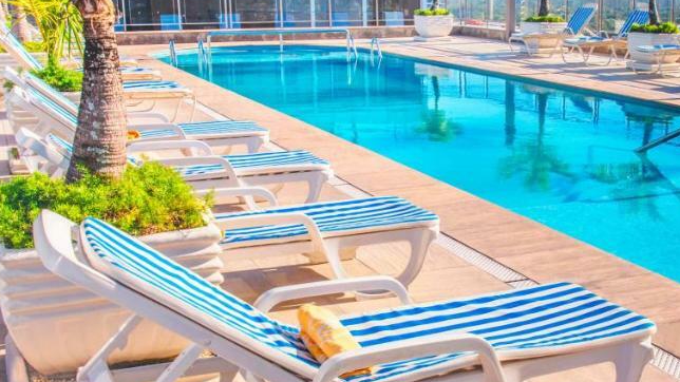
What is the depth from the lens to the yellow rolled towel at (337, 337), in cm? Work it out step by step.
Opposite edges: (301, 305), (359, 375)
True size parallel to the image plane ≈ 27.3 cm
Size in pixels = √((359 − 301)² + (375 − 305)²) = 91 px
Focal length ≈ 1000 px
Depth = focal length × true size ÷ size in pixels = 1000 × 27.3 ÷ 91 = 300.0 cm
